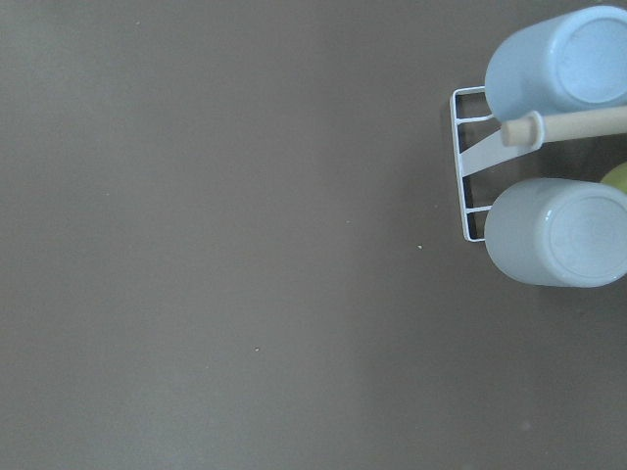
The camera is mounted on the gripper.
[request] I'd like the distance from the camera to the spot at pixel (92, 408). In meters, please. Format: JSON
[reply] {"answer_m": 0.451}
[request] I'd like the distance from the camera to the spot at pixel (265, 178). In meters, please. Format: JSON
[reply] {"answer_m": 0.424}
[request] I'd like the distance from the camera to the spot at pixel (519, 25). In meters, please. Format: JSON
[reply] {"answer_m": 0.396}
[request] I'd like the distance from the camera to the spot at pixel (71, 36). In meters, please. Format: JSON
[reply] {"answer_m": 0.438}
